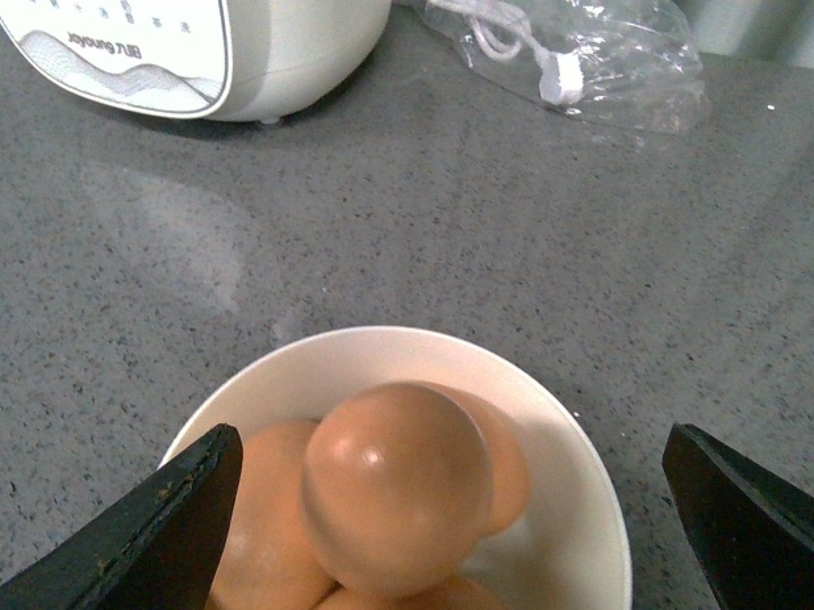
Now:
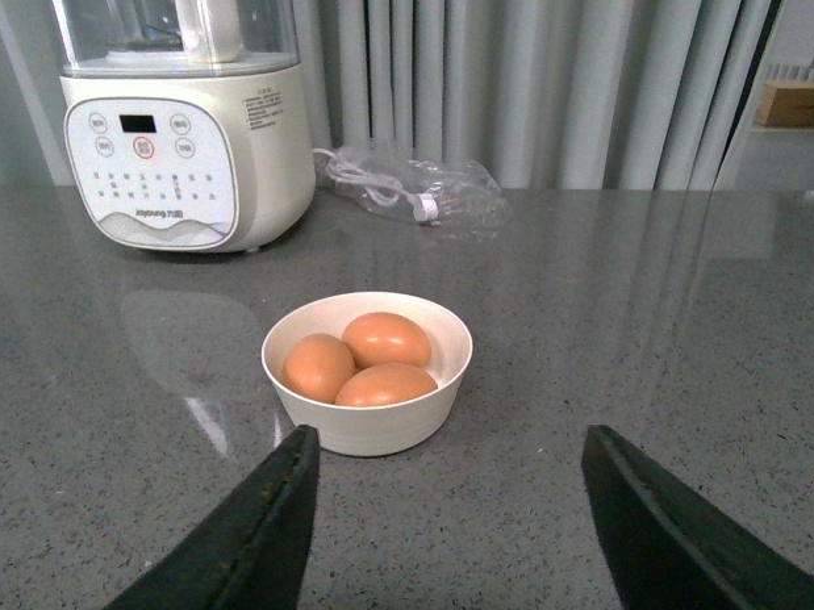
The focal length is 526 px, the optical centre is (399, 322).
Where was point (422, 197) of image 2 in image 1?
[562, 61]
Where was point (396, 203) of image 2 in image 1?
[515, 58]
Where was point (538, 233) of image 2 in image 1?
[745, 159]
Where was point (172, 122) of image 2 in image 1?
out of view
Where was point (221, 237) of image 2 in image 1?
[206, 103]
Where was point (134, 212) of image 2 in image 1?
[66, 36]
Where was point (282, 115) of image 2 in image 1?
out of view
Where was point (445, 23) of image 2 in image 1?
out of view
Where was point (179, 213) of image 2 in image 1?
[135, 51]
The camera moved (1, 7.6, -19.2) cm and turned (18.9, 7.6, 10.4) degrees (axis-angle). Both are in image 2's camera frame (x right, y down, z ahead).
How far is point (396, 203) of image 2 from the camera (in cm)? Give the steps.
Match in image 1: (515, 58)
Lens distortion: small
With the camera's turn undone = (515, 58) rotated by (-18.9, -7.6, -10.4) degrees = (406, 244)
Parallax in y = 244 - 203 = 41 px
Pixels from centre = 244 - 322 = -78 px
Depth = (focal length * move down - pixels from centre * move ahead) / parallax = (526 * 7.6 - (-78) * (-19.2)) / 41 = (3997.6 - 1497.6) / 41 = 2500 / 41 = 61.0 cm
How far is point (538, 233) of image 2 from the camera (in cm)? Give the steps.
Match in image 1: (745, 159)
Lens distortion: small
With the camera's turn undone = (745, 159) rotated by (-18.9, -7.6, -10.4) degrees = (621, 296)
Parallax in x = 621 - 538 = 83 px
Pixels from centre = 621 - 399 = 222 px
Depth = (focal length * move right - pixels from centre * move ahead) / parallax = (526 * 1 - 222 * (-19.2)) / 83 = (526 - (-4262.4)) / 83 = 4788.4 / 83 = 57.7 cm
